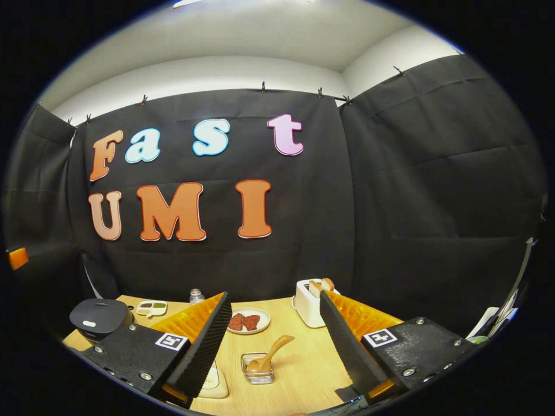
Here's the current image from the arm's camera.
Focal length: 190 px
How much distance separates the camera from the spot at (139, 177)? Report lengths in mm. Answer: around 762 millimeters
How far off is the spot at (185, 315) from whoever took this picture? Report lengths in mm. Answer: around 90 millimeters
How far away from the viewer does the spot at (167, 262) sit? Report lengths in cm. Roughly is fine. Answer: around 79 centimeters
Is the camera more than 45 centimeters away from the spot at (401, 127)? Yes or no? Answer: yes
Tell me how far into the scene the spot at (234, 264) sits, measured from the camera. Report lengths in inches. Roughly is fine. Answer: around 34 inches
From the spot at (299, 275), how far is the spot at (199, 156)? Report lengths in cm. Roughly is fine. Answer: around 89 centimeters
